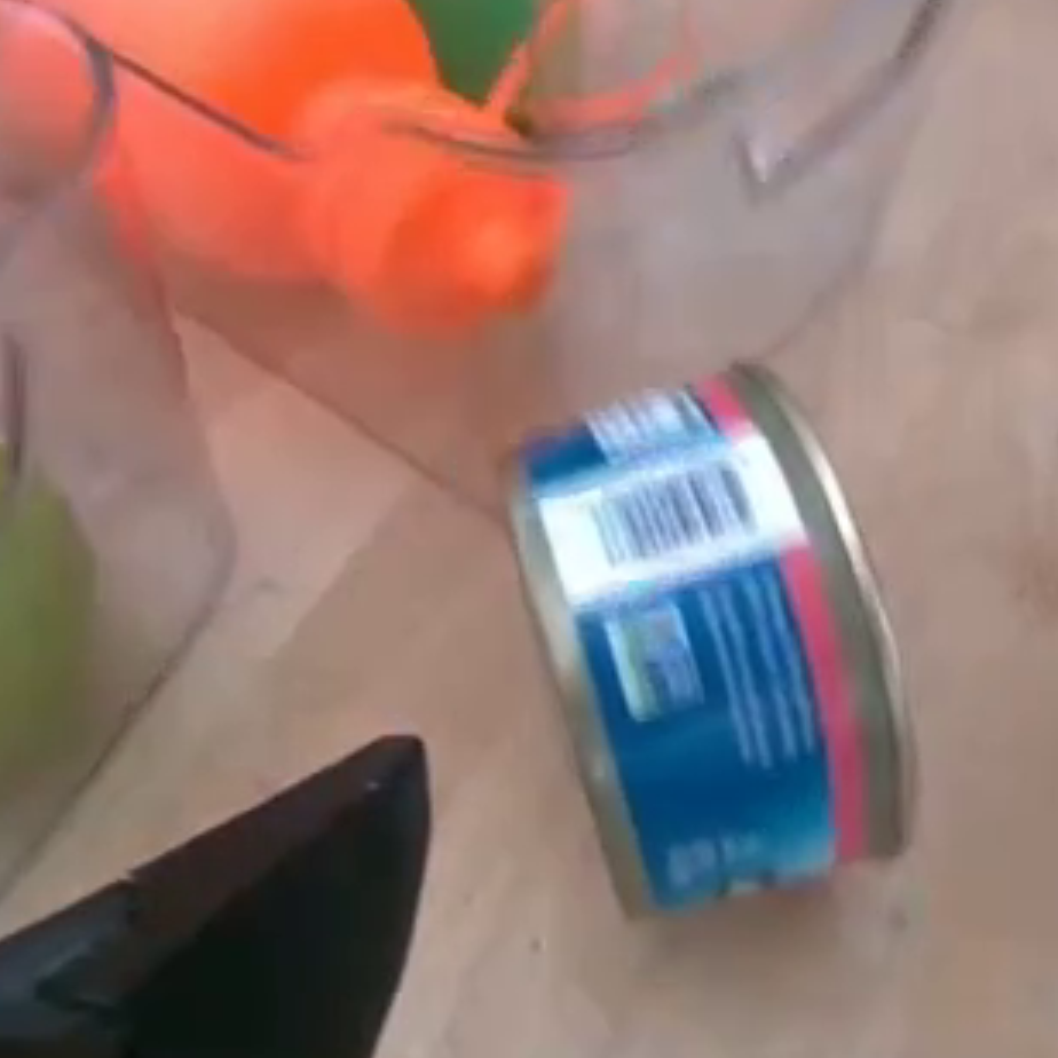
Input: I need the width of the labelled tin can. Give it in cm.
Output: 4.6
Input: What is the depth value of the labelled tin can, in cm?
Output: 15.7
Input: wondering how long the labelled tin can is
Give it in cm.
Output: 7.8
